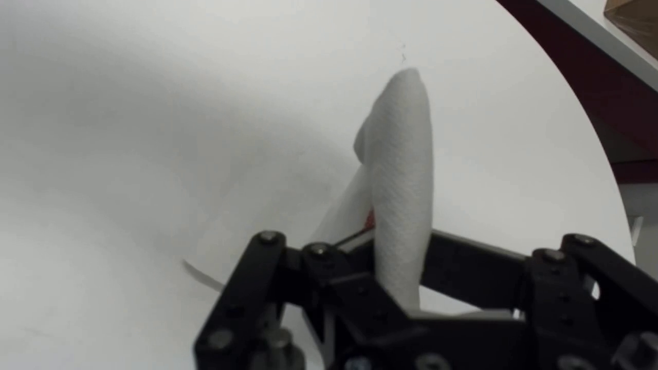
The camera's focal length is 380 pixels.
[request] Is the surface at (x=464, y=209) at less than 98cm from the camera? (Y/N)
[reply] Y.
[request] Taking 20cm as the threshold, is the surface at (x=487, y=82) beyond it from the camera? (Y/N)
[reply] Y.
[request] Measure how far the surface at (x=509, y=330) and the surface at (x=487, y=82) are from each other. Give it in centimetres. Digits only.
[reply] 40.8
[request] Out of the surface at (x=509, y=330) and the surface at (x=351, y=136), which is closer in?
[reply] surface at (x=509, y=330)
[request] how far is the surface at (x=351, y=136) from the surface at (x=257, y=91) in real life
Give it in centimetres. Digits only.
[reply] 10.3
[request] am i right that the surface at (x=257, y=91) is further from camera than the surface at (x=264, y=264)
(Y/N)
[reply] Y.
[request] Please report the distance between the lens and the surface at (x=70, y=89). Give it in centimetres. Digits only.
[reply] 31.5
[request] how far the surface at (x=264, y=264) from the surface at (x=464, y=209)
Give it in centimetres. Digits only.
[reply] 35.2
